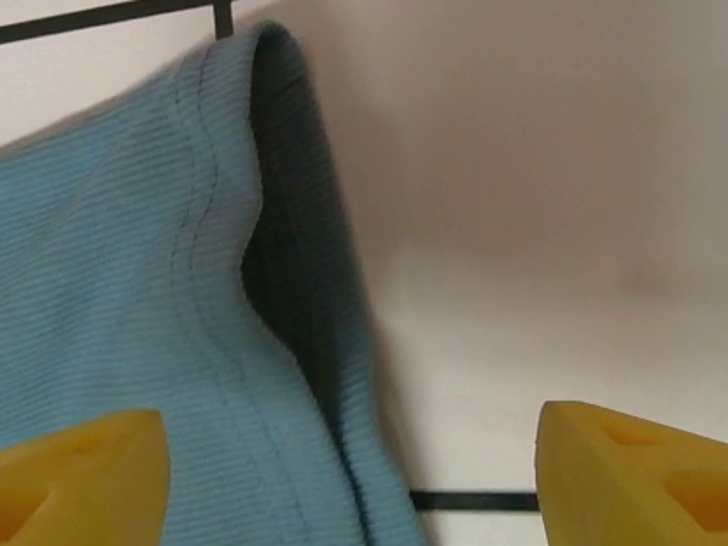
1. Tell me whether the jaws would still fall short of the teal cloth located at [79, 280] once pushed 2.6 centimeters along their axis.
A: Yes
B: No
A
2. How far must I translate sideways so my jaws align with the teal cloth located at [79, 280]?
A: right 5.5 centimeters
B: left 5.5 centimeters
B
